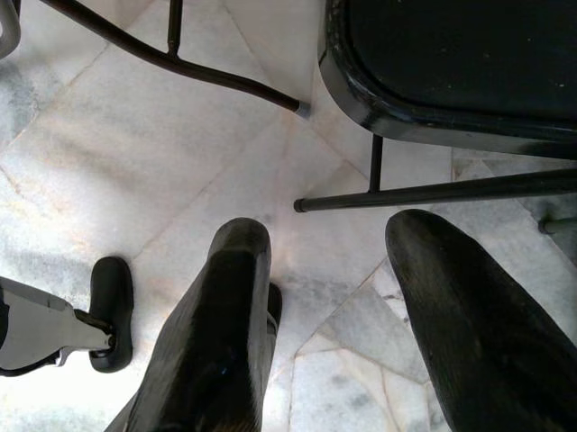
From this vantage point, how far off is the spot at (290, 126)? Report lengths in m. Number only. 0.660
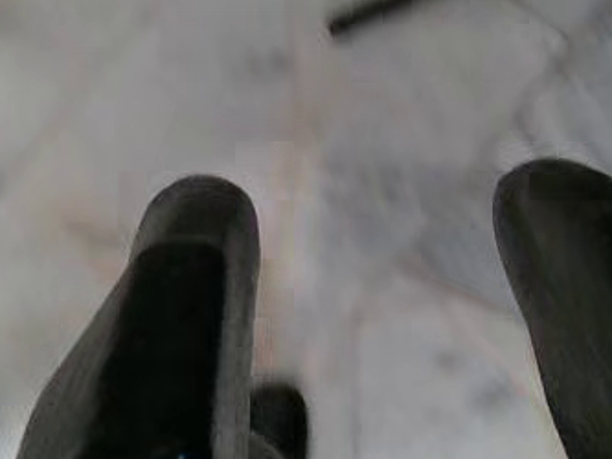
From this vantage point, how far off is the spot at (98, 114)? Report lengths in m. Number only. 0.667
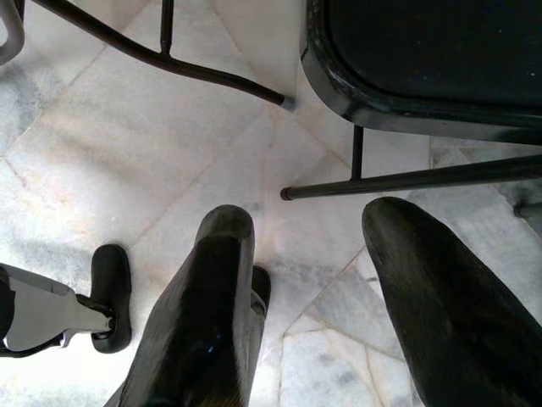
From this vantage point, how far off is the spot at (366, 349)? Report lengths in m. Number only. 0.633
